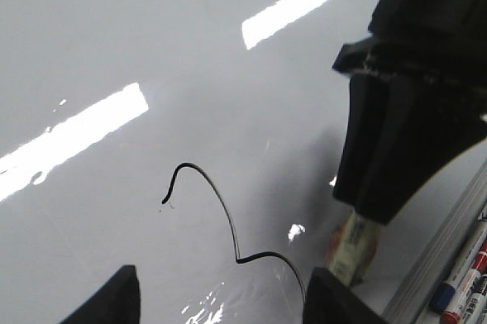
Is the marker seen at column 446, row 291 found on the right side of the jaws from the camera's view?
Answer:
yes
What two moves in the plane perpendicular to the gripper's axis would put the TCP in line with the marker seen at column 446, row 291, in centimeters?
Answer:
25.3 cm to the right, 20.5 cm down
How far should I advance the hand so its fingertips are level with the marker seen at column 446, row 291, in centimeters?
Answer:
28.5 cm
